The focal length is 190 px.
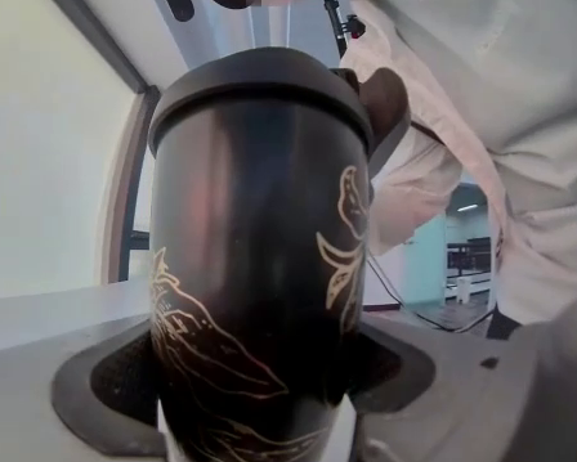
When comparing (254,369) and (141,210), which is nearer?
(254,369)

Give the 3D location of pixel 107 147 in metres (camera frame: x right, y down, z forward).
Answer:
(-0.872, -0.410, 0.648)

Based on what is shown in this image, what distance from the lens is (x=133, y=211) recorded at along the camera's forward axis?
801mm

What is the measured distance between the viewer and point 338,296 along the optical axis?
86 mm

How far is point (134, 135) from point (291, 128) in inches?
44.31

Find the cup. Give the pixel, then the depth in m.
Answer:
(247,261), 0.072 m

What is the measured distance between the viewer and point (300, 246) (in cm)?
7.7

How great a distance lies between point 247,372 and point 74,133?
1.022 metres

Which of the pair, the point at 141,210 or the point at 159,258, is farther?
the point at 141,210

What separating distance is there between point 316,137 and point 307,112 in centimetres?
1.2

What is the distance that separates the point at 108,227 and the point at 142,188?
0.394m

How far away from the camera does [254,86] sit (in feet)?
0.227

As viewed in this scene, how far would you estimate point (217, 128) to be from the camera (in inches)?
2.80

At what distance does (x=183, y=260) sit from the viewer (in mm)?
72

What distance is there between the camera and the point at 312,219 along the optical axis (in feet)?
0.257

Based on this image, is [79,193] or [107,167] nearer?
[79,193]

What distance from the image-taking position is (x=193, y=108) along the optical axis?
72 millimetres

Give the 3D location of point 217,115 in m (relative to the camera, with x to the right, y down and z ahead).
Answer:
(-0.029, -0.050, 0.071)
